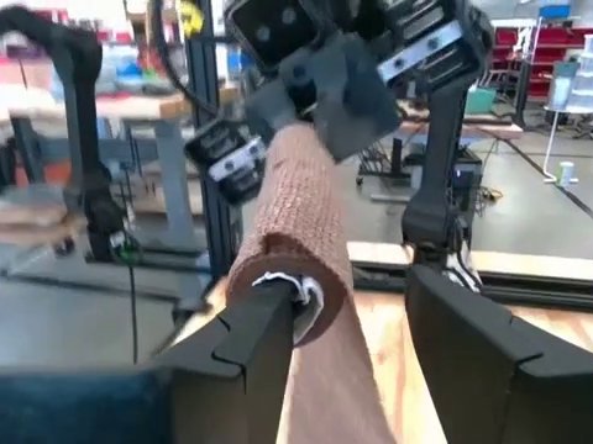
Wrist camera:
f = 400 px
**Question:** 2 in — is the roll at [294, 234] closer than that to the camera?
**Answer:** No.

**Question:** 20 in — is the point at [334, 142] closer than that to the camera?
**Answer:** Yes.

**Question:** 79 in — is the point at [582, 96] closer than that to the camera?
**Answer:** No.

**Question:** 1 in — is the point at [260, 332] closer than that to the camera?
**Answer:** No.

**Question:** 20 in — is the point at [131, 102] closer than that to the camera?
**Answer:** No.

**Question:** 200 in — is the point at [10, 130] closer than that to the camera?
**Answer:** Yes.

